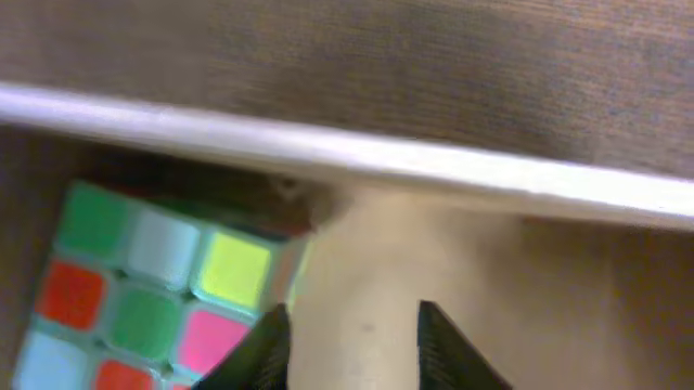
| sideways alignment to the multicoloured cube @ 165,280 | left 4.5 centimetres |
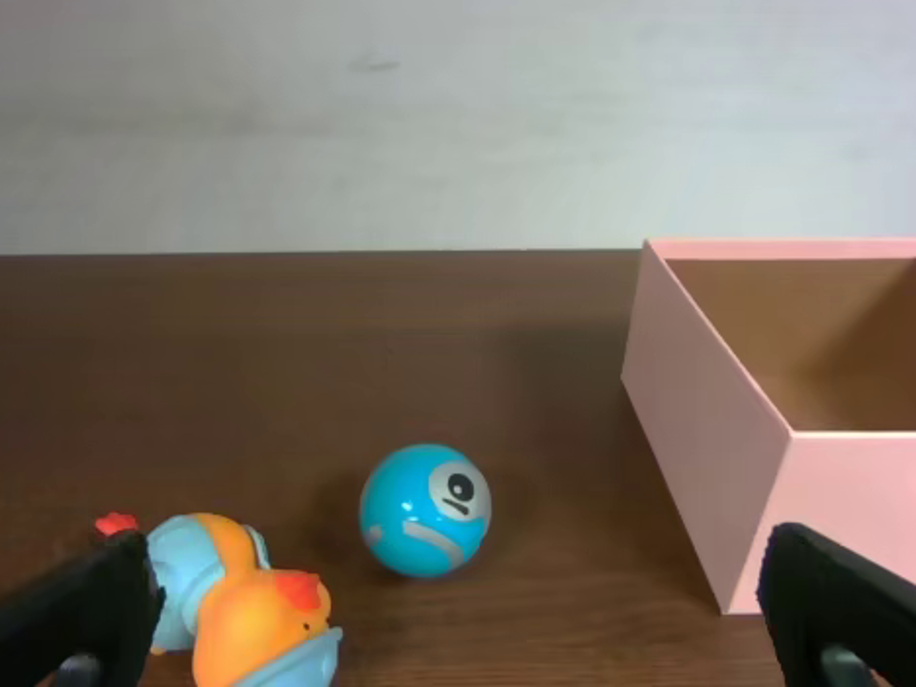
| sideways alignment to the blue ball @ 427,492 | left 1.5 centimetres |
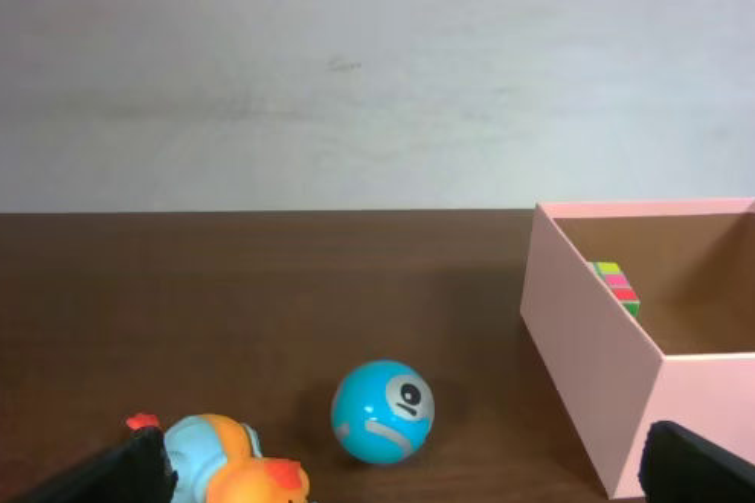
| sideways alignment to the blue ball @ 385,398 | left 1.3 centimetres |
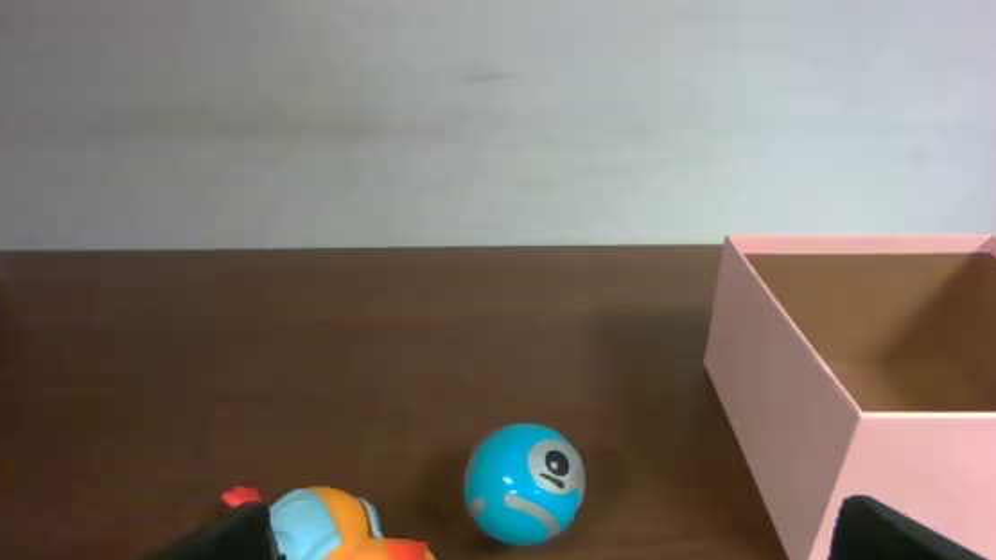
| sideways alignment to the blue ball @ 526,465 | left 1.5 centimetres |
